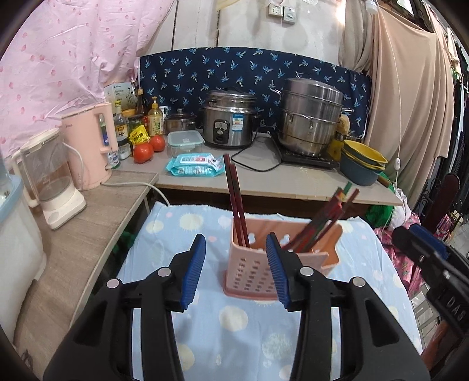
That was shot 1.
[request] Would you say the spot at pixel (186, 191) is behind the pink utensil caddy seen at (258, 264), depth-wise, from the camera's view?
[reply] Yes.
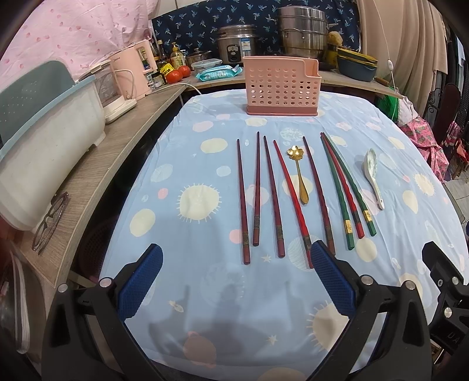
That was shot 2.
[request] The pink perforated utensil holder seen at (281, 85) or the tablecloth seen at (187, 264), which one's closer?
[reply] The tablecloth.
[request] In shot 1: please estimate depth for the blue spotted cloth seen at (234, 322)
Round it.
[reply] 24 cm.
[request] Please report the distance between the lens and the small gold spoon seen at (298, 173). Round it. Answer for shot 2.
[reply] 27 cm.
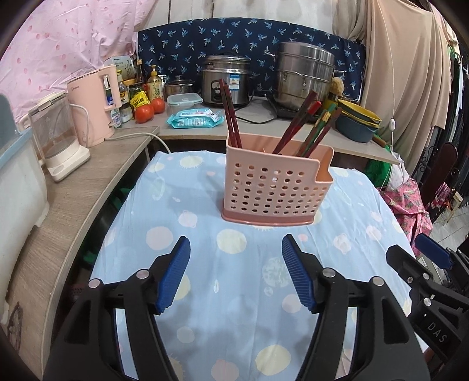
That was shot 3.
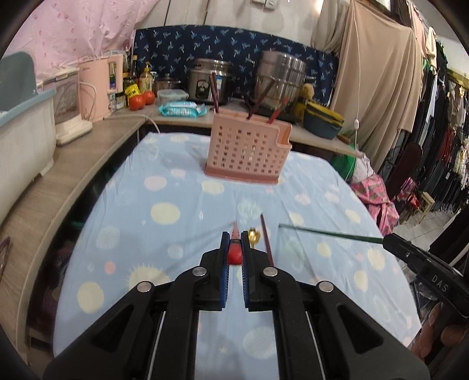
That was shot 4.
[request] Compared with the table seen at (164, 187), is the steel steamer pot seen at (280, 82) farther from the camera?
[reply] Yes.
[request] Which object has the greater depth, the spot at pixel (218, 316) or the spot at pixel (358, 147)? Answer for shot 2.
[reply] The spot at pixel (358, 147).
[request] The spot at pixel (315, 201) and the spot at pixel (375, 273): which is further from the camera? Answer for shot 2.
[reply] The spot at pixel (315, 201).
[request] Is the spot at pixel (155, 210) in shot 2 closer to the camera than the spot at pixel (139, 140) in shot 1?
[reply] Yes.
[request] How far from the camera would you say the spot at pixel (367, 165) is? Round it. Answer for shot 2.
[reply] 25 cm.
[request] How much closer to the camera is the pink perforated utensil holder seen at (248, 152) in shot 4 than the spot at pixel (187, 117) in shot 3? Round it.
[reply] 19 cm.
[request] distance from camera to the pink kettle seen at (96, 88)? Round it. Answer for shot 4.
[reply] 40 cm.
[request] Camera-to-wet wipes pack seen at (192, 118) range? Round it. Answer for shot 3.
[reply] 58 cm.
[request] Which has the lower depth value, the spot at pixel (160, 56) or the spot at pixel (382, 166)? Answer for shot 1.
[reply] The spot at pixel (382, 166).
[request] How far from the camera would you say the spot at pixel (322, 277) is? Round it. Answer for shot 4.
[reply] 25 cm.
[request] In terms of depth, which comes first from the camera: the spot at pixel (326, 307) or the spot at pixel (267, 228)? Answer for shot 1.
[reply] The spot at pixel (326, 307).
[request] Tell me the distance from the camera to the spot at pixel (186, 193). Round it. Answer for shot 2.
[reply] 27 cm.
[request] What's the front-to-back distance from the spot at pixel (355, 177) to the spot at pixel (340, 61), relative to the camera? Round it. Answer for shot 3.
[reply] 26 cm.
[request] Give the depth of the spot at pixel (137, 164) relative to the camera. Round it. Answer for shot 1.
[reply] 63 cm.
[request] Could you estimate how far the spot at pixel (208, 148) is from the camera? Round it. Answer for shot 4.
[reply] 51 cm.
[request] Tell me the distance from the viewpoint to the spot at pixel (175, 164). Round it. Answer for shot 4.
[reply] 41 cm.
